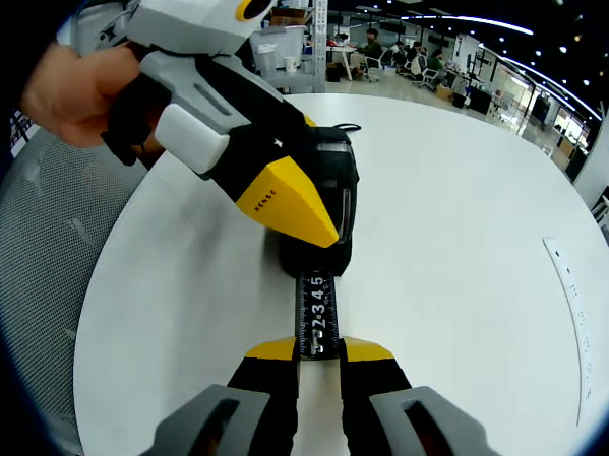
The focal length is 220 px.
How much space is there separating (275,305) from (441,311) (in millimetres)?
123

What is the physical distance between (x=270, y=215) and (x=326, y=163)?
4.2 cm

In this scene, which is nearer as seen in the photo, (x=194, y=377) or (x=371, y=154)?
(x=194, y=377)

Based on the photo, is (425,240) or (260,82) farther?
(425,240)

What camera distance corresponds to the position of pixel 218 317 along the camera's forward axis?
0.14m

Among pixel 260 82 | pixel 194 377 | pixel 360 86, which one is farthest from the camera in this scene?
pixel 360 86

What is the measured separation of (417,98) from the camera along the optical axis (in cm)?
294.9

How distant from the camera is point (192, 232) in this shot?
187 mm

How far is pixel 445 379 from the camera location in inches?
3.73

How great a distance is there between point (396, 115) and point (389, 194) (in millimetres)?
263

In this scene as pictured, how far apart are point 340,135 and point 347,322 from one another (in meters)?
0.12

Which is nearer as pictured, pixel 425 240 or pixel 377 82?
pixel 425 240

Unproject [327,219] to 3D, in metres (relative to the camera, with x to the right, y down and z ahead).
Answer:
(0.011, -0.004, 0.101)

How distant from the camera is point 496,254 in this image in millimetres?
153

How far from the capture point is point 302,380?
108 mm

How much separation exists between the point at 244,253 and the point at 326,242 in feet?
0.30

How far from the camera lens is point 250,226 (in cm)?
18.7

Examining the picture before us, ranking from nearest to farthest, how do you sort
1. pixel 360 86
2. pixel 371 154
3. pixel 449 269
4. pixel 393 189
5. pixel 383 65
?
pixel 449 269 → pixel 393 189 → pixel 371 154 → pixel 360 86 → pixel 383 65

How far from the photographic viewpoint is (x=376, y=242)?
0.17 m

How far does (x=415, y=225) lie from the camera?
0.18m

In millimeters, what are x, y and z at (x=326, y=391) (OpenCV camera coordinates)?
(12, 98, 102)

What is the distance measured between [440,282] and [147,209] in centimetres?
31.6

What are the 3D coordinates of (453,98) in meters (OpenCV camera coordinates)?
(2.938, -2.675, 2.974)
